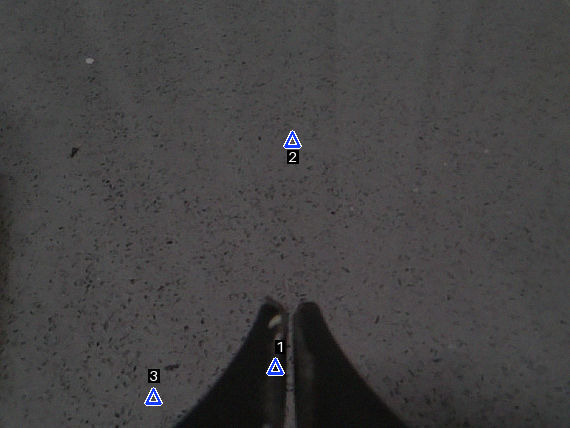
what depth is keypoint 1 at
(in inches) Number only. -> 3.4
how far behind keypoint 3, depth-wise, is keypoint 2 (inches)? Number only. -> 3.6
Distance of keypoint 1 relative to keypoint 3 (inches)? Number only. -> 5.5
